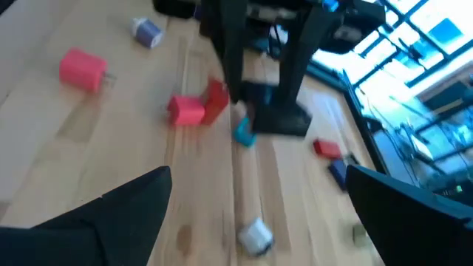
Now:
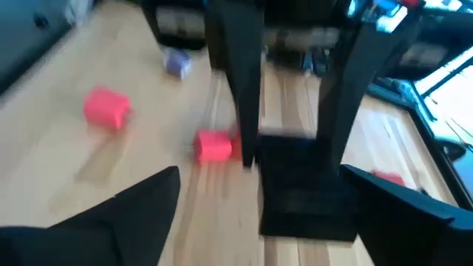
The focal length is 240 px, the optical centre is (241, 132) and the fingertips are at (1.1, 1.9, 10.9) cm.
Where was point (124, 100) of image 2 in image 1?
[101, 63]
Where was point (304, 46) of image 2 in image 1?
[273, 18]
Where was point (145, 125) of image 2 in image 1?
[121, 89]
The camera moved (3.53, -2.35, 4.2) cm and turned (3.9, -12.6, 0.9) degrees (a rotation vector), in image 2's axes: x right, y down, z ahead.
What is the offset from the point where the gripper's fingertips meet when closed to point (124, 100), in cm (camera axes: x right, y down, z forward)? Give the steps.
In image 1: (101, 63)
Lens distortion: small
With the camera's turn undone = (101, 63) rotated by (-3.9, 12.6, -0.9) degrees = (165, 88)
Shift in x = 165 - 124 = 41 px
Pixels from centre = 165 - 241 = -76 px
Depth = (focal length × move right - pixels from centre × move ahead) / shift = (240 × 3.53 - (-76) × 4.2) / 41 = (847.2 - (-319.2)) / 41 = 1166.4 / 41 = 28.4 cm
Right of the camera = (x - centre x) × depth / focal length = (124 - 241) × 28.4 / 240 = -13.8 cm
Down from the camera = (y - centre y) × depth / focal length = (100 - 132) × 28.4 / 240 = -3.8 cm
Offset = (right, down, depth) - fingertips = (-13.8, -3.8, 28.4) - (1.1, 1.9, 10.9) = (-14.9, -5.7, 17.5) cm
Between the fingers? no
